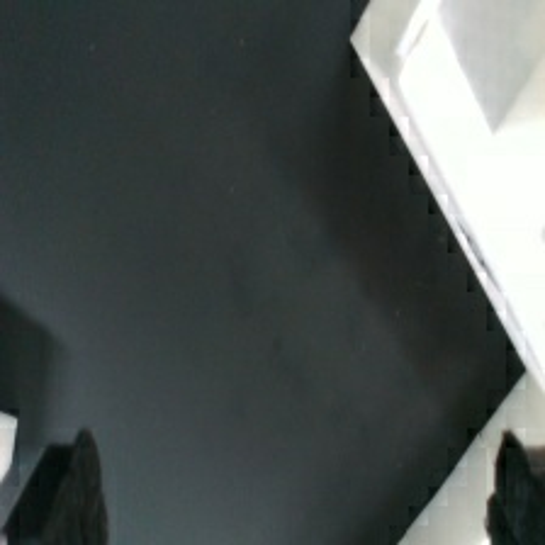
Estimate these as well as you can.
The actual distance between point (69, 159) and point (339, 217) is close to 12 centimeters.
The camera sees point (69, 159) at a depth of 16 centimeters.
Point (86, 266) sits 17 centimeters from the camera.
The image puts point (283, 242) at a depth of 18 centimeters.
The depth at point (288, 110) is 16 centimeters.
Measured point to point, point (181, 200) and point (93, 178) are 4 centimeters apart.
The distance between the lens and point (93, 178) is 16 centimeters.
